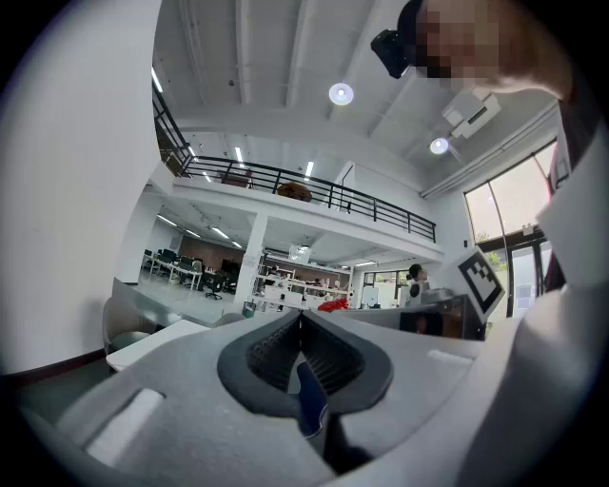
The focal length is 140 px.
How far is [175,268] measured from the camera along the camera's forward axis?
4474 mm

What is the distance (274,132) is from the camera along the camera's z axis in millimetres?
3591

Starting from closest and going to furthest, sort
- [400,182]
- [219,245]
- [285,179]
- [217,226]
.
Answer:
[285,179]
[400,182]
[217,226]
[219,245]

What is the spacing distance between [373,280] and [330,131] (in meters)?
6.693

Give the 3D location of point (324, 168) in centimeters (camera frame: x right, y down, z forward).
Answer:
(82.1, -281.1, 515.4)

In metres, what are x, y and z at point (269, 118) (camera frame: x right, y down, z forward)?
(-1.000, -3.757, 3.520)

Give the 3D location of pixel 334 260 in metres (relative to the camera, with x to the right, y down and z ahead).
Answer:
(1.377, 0.808, 6.103)

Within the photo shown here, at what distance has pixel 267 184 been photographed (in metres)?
3.365

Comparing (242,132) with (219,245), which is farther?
(219,245)

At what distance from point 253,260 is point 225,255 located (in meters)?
4.454

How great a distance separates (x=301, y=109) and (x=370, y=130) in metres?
2.336

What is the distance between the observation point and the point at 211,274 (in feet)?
18.583

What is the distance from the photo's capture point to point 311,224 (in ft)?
9.691

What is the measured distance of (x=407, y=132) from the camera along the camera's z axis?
3226mm

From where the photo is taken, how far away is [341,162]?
469.1 cm

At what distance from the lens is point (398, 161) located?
4.182 m

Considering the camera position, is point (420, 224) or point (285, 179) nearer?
point (285, 179)

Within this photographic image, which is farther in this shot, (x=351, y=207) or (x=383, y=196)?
(x=383, y=196)

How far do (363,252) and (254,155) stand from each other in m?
5.579

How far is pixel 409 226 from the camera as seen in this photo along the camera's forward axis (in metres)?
3.689

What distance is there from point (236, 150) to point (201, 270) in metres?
5.155

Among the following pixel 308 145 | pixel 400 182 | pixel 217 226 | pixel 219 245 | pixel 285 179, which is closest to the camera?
pixel 285 179

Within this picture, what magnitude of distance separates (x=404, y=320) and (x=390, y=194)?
508.4 cm
